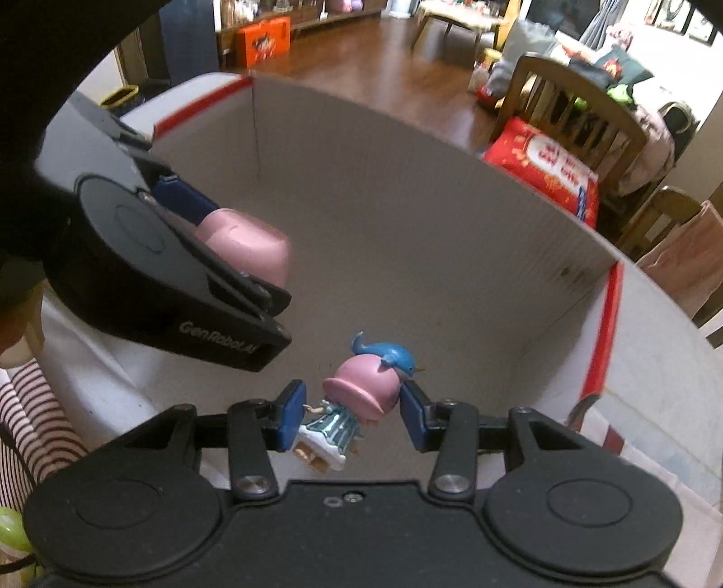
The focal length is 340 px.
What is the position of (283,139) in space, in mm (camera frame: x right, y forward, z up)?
(-59, 248, 139)

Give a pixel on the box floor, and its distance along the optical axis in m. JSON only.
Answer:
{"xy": [407, 281], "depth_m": 0.252}

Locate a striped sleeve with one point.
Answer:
(32,425)

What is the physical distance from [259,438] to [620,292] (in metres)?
0.18

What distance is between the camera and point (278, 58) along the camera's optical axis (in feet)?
6.63

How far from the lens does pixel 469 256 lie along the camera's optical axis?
0.753 ft

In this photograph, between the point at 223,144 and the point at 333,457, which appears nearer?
the point at 333,457

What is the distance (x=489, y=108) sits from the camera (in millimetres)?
1919

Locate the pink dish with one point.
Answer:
(246, 247)

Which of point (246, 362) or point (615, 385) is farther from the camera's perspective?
point (615, 385)

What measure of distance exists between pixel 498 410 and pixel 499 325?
0.07 m

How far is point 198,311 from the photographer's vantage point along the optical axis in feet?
0.26

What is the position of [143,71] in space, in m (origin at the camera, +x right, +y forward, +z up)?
(-1.345, 1.403, 1.505)

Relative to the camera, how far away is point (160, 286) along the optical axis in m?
0.07

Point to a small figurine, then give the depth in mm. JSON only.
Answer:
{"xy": [357, 398], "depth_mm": 134}

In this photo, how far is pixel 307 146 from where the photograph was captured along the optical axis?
9.51 inches

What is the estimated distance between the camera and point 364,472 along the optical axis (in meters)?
0.19

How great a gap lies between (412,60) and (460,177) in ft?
9.41

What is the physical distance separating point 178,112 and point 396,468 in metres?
0.26

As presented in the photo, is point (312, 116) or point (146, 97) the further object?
point (146, 97)

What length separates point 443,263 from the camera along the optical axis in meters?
0.25
